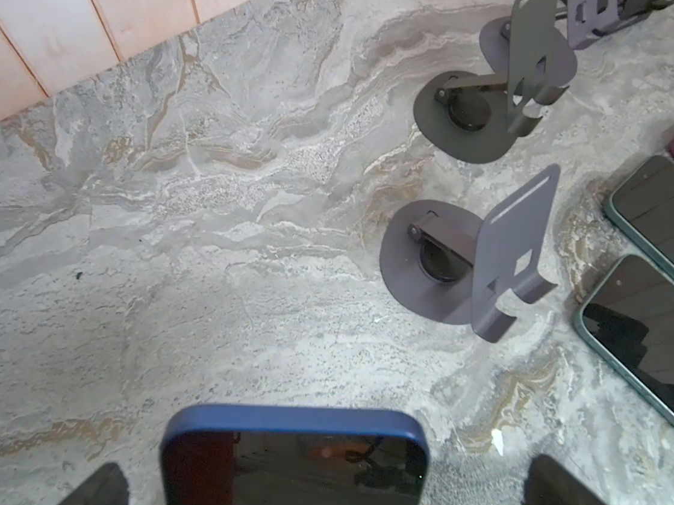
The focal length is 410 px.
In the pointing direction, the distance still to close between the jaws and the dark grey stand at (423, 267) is 17 cm.
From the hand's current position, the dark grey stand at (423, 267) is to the right.
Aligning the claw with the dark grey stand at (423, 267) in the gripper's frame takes 6 cm right and 4 cm down.
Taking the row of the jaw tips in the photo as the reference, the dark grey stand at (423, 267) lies above it.
